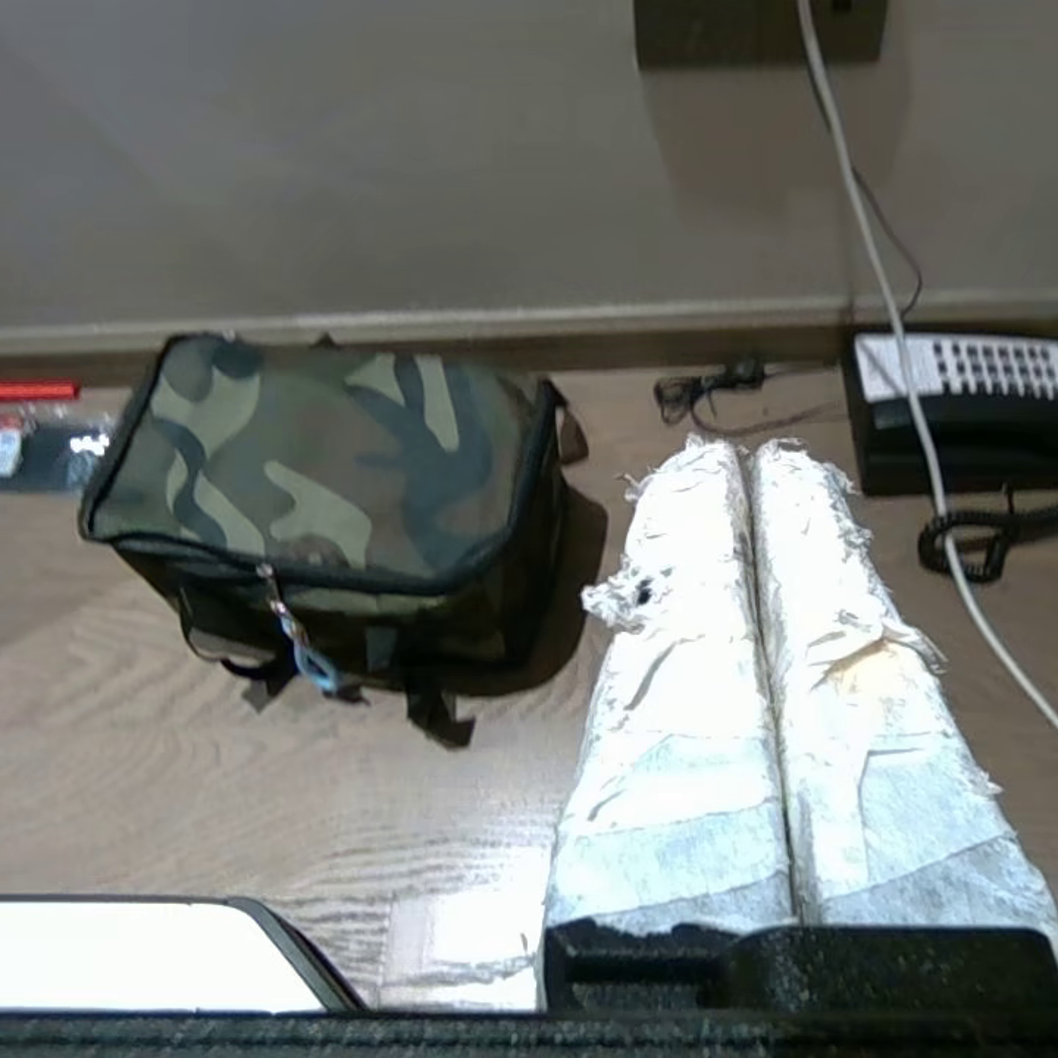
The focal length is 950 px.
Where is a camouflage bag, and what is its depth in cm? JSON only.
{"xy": [328, 490], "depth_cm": 68.1}
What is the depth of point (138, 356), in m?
0.936
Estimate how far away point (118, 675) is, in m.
0.805
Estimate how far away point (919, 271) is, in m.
0.867
